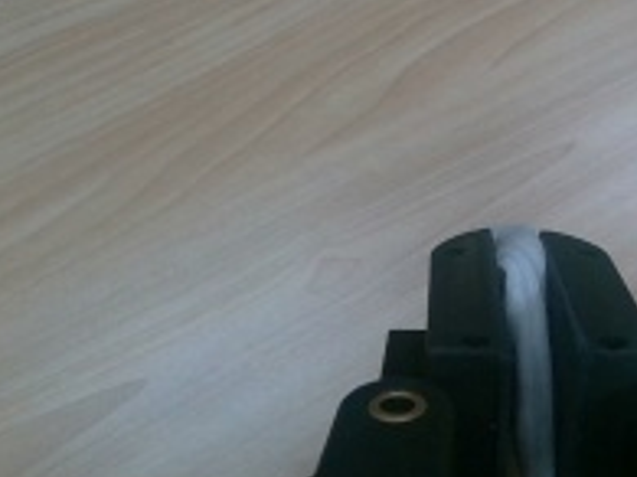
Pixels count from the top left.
Comparing the surface at x=501, y=403 and the surface at x=155, y=99, the more distant object is the surface at x=155, y=99.
Looking at the surface at x=76, y=21 and the surface at x=178, y=367, what sits nearer the lens is the surface at x=178, y=367.
Between the surface at x=364, y=416 and the surface at x=181, y=449, the one that comes first in depth is the surface at x=364, y=416.
The range from the camera to the surface at x=468, y=452 is 7.6 cm.
The real-world distance between the surface at x=178, y=367 and the surface at x=181, y=449 is approximately 2.8 cm.
The 3D distance between the surface at x=364, y=416 and the surface at x=501, y=403 comes to 1.7 cm.
